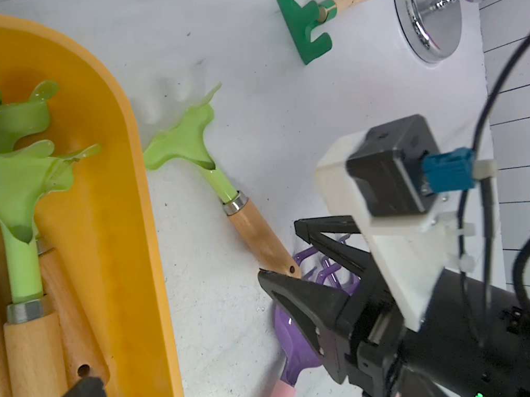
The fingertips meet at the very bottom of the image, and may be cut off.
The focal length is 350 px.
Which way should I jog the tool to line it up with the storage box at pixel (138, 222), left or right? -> Left.
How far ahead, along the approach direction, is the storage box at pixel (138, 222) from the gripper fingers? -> 9.0 cm.
